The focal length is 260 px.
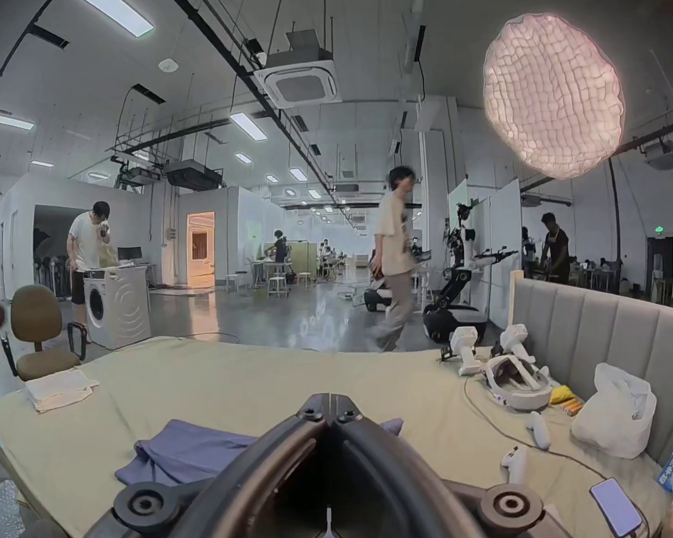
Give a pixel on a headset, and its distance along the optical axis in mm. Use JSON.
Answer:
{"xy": [515, 383], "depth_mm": 722}

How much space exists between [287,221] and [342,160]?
8.619 feet

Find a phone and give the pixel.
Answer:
(617, 507)

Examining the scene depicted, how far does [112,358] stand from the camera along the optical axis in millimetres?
890

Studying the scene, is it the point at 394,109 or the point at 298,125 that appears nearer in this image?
the point at 394,109

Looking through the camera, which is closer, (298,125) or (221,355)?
(221,355)

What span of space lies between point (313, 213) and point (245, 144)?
3.040 metres

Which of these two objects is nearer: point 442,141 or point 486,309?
point 486,309

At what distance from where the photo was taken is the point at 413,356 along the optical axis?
44.53 inches

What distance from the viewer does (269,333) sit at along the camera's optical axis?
3110 mm

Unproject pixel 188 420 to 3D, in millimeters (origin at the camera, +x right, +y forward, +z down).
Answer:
(-411, 581, 418)

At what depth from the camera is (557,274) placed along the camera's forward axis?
3190mm

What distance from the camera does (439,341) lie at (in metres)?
2.637

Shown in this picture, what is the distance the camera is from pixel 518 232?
2.354 metres

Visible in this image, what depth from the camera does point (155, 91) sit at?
4.578 m

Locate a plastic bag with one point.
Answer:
(611, 411)

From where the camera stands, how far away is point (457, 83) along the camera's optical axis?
487.0cm

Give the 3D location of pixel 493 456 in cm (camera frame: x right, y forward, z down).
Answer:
(36.8, 44.0, 42.9)

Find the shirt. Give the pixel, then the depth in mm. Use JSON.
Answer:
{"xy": [185, 451], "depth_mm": 454}

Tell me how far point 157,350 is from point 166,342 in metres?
0.138

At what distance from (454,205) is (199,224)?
22.295 feet
